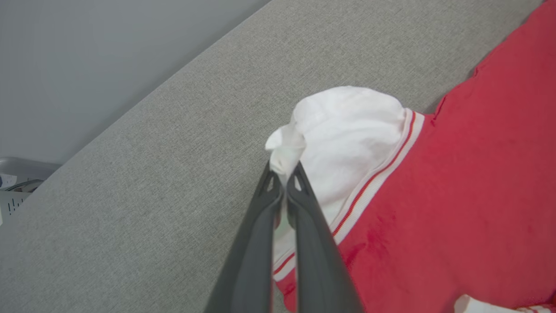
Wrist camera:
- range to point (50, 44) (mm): 286
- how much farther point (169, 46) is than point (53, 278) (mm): 208
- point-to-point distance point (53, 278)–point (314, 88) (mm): 301
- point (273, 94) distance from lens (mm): 208
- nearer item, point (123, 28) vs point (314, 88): point (314, 88)
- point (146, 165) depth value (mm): 206
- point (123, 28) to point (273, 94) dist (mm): 307
